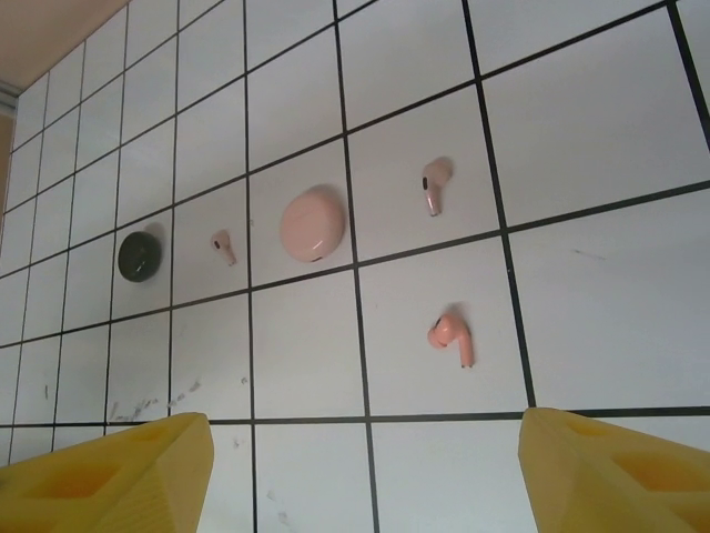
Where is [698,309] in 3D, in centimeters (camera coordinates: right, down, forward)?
(15.5, 1.7, 19.6)

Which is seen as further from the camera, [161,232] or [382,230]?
[161,232]

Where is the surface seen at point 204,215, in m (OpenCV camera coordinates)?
(-0.135, -0.050, 0.395)

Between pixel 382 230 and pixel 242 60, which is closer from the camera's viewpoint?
pixel 382 230

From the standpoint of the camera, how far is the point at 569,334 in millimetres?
222

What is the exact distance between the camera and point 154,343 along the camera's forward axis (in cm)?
40.3

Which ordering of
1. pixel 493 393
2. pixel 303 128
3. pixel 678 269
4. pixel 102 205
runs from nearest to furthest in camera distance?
pixel 678 269 < pixel 493 393 < pixel 303 128 < pixel 102 205

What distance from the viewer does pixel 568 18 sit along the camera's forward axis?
0.816 ft

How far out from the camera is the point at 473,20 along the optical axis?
281 millimetres

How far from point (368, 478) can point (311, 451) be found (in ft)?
0.152

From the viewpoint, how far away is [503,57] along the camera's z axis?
0.266 meters

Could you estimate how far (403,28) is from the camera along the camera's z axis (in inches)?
12.20

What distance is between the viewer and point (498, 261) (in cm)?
24.8

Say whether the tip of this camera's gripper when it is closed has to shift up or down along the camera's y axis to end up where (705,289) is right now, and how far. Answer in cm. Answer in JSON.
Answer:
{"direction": "up", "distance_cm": 2.6}

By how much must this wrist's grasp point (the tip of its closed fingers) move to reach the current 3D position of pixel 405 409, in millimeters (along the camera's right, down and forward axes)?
(28, 48, 170)

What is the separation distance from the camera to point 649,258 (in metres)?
0.209

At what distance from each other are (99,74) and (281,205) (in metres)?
0.394

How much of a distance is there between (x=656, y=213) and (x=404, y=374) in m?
0.158

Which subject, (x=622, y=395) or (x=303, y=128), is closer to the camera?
(x=622, y=395)

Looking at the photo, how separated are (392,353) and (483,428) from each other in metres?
0.068

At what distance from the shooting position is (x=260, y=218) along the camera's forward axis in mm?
356

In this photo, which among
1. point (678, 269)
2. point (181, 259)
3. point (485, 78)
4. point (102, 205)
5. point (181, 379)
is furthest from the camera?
point (102, 205)

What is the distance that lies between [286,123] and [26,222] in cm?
47.3

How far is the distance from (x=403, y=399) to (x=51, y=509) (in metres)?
0.224

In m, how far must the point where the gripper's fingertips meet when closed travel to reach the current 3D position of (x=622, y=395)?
0.170

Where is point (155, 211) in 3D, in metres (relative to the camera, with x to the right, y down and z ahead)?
(-0.199, -0.060, 0.436)

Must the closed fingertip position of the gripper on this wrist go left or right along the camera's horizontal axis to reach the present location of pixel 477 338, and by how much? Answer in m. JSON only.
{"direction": "right", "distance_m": 0.067}
